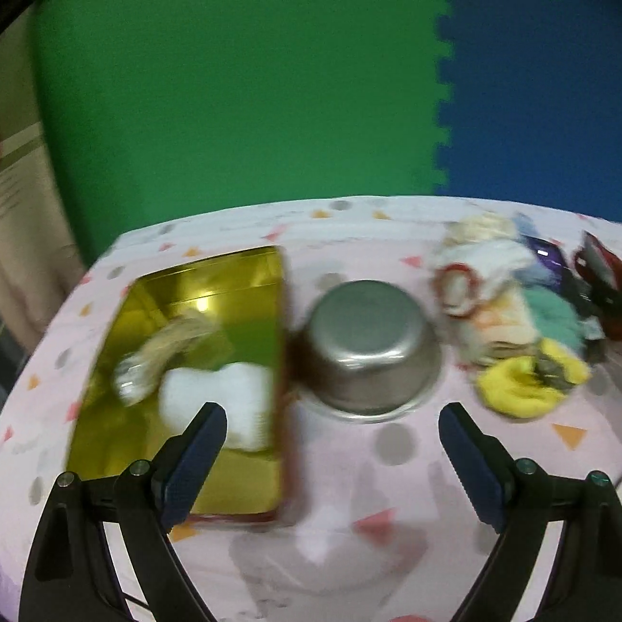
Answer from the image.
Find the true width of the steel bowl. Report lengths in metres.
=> 0.106 meters
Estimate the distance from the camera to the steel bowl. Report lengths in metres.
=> 0.196 meters
